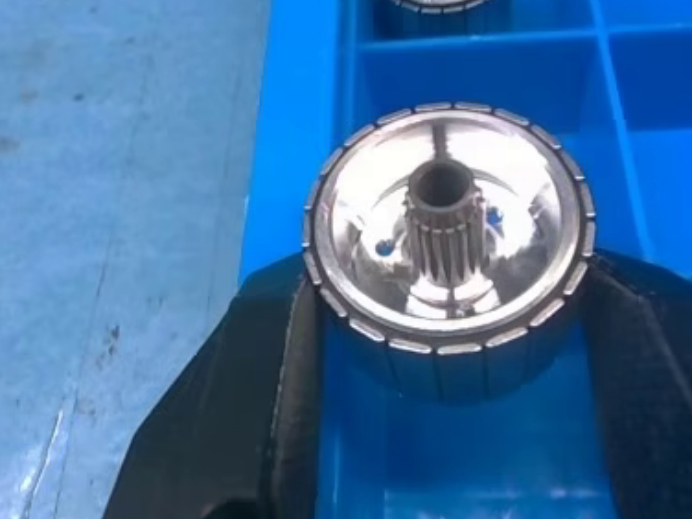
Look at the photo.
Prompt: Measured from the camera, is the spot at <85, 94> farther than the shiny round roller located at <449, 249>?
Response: Yes.

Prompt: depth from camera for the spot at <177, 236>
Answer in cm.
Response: The spot at <177, 236> sits about 19.1 centimeters away.

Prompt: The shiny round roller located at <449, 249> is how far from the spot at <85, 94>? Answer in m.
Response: Roughly 0.171 meters in a straight line.

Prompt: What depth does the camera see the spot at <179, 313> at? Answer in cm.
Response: Approximately 17.9 centimeters.

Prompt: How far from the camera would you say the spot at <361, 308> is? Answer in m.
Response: Estimated at 0.093 meters.

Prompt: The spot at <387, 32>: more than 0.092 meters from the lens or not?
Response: Yes.

